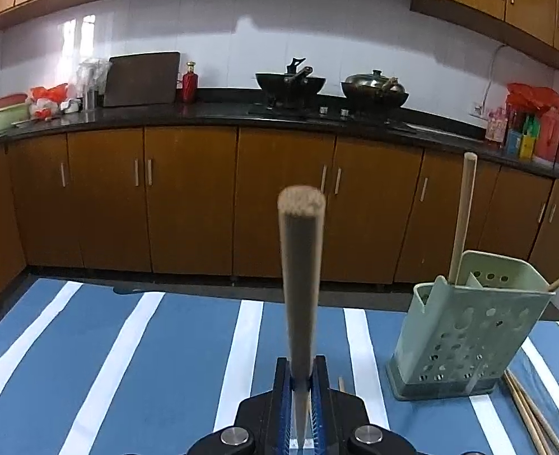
Q: whats closer to the camera the pale green perforated holder at (x=465, y=343) or the spot at pixel (x=425, y=16)
A: the pale green perforated holder at (x=465, y=343)
Q: How far is the spot at pixel (x=248, y=110) to the pale green perforated holder at (x=465, y=343) in feet?
A: 4.5 ft
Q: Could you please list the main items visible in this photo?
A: Visible items include a black gripper, wooden sticks, a perforated container, two pans, a red bottle, a dark board and kitchen cabinets.
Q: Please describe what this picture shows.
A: The picture shows a black gripper holding an upright wooden stick above a blue and white striped surface, with a pale green basket to the right and a kitchen counter with brown cabinets in the background.
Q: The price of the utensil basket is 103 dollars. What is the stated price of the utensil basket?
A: The stated price of the utensil basket is 103 dollars.
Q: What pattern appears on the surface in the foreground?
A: The surface has a pattern of blue and white stripes.
